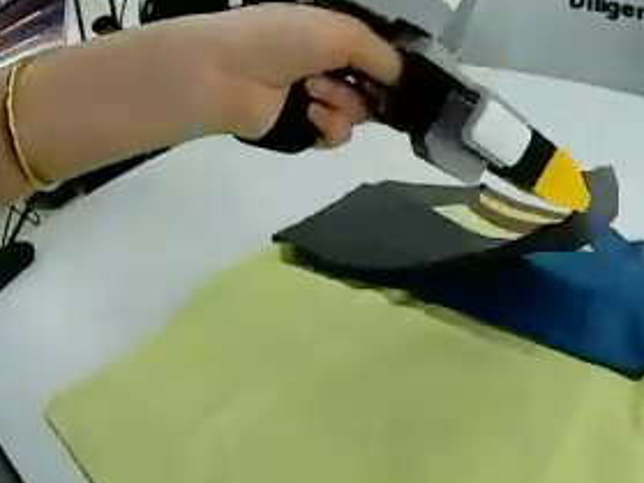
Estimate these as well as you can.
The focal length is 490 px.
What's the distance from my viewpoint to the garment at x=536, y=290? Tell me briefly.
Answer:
Roughly 338 mm from the viewpoint.
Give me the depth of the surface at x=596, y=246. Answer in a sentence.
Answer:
It's 381 mm away.
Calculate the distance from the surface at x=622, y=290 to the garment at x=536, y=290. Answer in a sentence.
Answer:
They're about 73 mm apart.
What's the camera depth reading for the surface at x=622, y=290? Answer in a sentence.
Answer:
The depth is 326 mm.
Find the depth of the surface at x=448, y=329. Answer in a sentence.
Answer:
It's 319 mm away.
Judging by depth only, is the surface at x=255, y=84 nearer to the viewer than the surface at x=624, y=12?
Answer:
yes
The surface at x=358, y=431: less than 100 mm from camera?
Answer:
no
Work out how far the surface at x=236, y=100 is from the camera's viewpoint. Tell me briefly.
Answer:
Looks like 186 mm.
